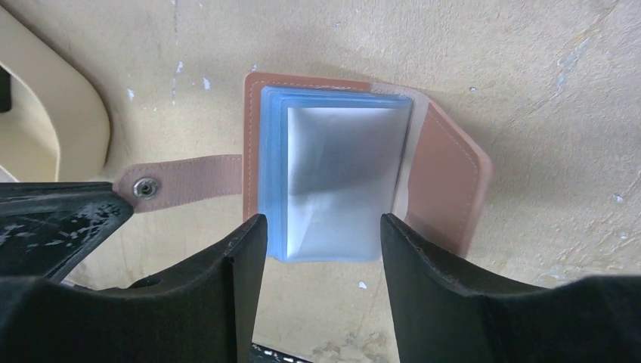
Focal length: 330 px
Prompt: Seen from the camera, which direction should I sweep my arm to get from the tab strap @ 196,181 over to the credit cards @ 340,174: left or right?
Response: right

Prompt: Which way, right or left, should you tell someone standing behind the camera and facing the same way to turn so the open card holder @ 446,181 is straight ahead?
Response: right

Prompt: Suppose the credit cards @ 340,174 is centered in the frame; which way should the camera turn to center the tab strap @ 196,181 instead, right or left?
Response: left

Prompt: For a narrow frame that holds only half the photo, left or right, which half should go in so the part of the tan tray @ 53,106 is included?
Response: left

